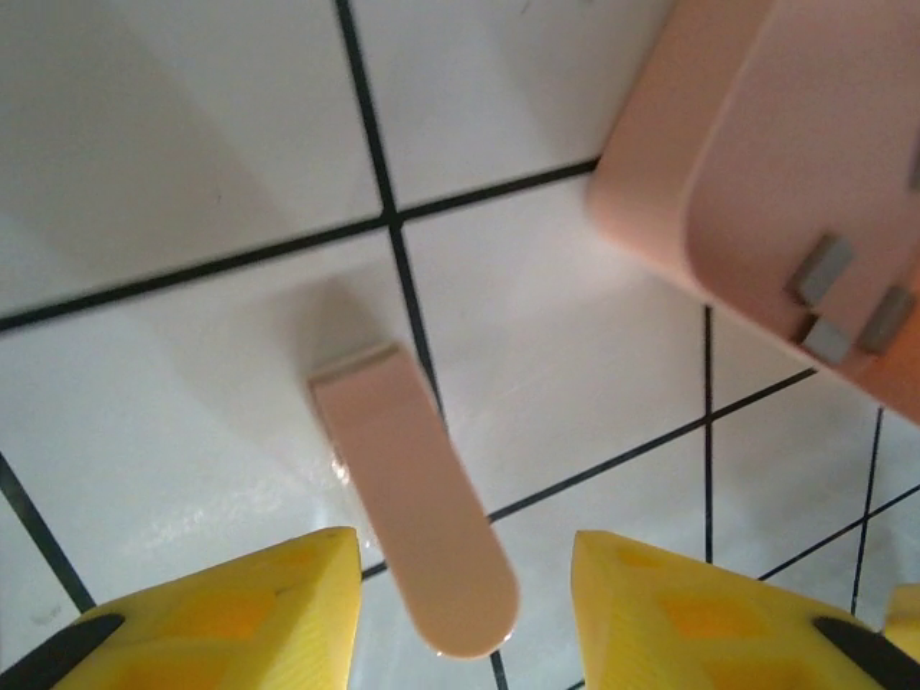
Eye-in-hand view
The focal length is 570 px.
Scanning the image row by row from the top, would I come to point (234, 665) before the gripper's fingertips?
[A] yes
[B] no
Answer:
[B]
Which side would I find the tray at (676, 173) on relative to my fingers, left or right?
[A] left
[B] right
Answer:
[B]
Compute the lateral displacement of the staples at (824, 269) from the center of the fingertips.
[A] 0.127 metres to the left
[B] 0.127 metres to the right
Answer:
[B]
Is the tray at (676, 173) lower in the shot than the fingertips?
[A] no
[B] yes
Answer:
[A]
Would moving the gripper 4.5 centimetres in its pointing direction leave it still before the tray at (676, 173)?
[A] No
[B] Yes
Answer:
[B]
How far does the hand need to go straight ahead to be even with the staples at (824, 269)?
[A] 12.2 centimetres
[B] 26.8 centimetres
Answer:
[A]
